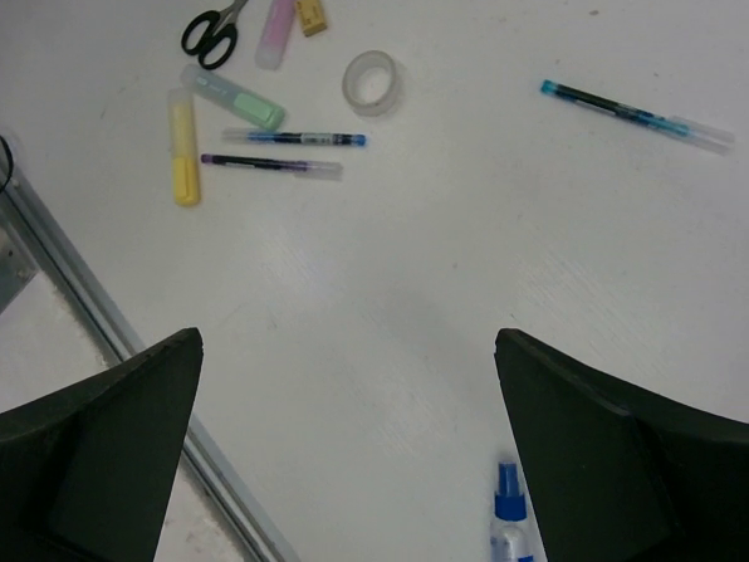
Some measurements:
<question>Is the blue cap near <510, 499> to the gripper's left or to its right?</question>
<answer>For the blue cap near <510, 499>, it's right.</answer>
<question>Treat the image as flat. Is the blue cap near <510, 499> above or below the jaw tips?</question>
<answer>The blue cap near <510, 499> appears below the jaw tips in the image.</answer>
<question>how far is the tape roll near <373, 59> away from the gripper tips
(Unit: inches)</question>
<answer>The fingertips are 13.8 in from the tape roll near <373, 59>.</answer>
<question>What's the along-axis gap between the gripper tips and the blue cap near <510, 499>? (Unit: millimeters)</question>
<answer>27 mm along the approach axis.</answer>
